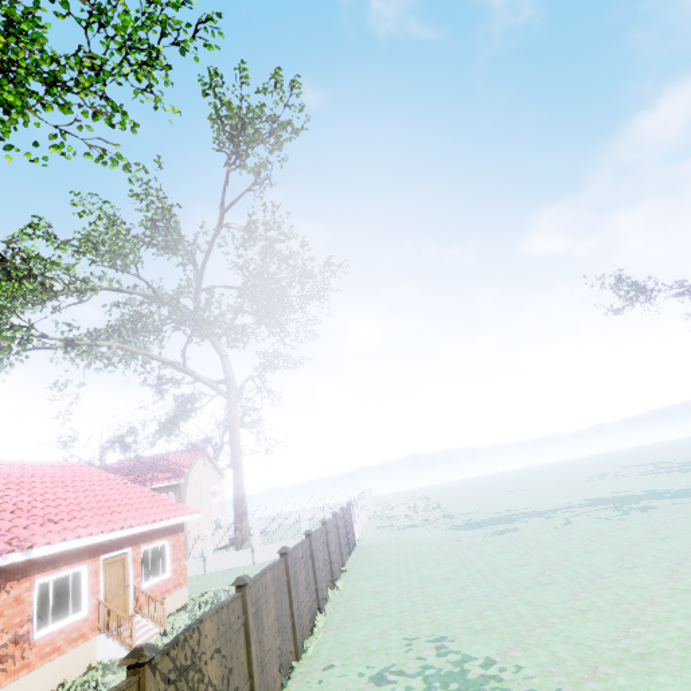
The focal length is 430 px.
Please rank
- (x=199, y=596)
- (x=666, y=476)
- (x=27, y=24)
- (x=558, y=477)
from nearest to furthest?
(x=27, y=24) < (x=199, y=596) < (x=666, y=476) < (x=558, y=477)

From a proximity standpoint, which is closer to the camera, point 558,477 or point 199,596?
point 199,596

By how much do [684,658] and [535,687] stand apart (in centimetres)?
263

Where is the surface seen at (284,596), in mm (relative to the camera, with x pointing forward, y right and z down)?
(10418, -1431, 6097)

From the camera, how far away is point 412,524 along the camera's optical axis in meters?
31.8

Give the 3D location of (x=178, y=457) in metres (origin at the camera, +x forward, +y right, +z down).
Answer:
(42.66, -15.90, 10.93)

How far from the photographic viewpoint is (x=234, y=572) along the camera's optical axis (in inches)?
1000

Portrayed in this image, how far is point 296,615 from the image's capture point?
435 inches

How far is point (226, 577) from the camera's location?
2412 centimetres

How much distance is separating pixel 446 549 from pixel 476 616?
9.48m

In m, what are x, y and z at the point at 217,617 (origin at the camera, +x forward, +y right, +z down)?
(6.85, -1.99, 4.30)

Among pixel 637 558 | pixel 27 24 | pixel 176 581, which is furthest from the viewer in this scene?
pixel 176 581

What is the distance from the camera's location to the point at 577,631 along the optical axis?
867 cm

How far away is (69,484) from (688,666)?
19.4m

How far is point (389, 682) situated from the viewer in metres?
8.29

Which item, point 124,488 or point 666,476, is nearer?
point 124,488

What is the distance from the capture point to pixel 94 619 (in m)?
13.7

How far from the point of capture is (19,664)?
11009 millimetres

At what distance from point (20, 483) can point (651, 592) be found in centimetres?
1939

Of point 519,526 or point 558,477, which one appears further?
point 558,477

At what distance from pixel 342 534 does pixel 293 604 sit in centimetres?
1151

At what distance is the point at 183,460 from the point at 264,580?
36.0 m

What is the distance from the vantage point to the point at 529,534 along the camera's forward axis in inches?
759
